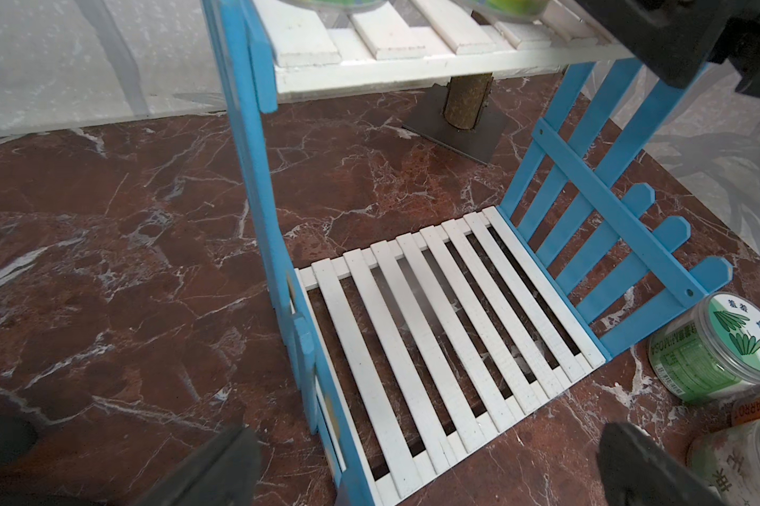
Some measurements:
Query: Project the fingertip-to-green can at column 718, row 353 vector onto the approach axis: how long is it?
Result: 19.0 centimeters
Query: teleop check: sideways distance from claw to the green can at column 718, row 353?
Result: right 27.1 centimeters
